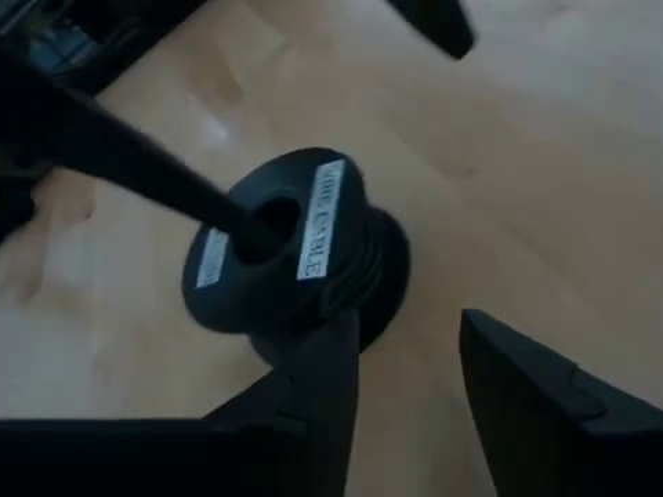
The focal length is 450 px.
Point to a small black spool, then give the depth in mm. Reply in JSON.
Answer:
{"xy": [290, 249], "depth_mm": 123}

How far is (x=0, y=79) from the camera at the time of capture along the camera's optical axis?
0.090 metres

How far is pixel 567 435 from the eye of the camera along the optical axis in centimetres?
5.8

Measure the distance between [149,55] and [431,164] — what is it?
381mm

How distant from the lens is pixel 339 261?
0.113m

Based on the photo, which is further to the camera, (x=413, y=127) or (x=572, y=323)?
(x=413, y=127)

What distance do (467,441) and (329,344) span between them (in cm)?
4.8

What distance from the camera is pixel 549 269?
11.5cm

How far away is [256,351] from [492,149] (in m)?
0.104

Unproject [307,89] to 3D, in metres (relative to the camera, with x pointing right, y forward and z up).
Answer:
(-0.012, 0.241, 0.085)

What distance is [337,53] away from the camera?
0.245 meters

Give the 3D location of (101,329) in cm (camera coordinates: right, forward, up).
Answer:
(-10.8, 22.0, -3.8)

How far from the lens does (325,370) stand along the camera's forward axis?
7.3 centimetres

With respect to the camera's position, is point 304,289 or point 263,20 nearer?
point 304,289

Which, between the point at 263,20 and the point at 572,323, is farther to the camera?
the point at 263,20

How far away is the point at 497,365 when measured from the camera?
0.080 meters

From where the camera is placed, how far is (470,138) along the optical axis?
0.157 meters

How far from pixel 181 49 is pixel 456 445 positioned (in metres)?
0.399
